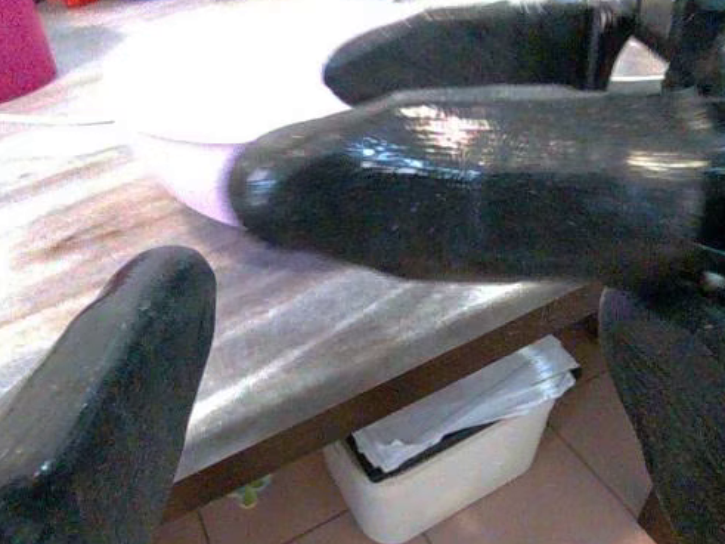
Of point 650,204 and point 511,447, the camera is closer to point 650,204.
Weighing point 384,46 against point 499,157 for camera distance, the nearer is point 499,157.
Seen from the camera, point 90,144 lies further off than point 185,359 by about 23.0 cm.
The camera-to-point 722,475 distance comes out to 6.8 cm.
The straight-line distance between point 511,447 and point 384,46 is 75.4 cm.
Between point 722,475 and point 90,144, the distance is 32.6 cm.
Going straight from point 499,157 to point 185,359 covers 5.3 cm.
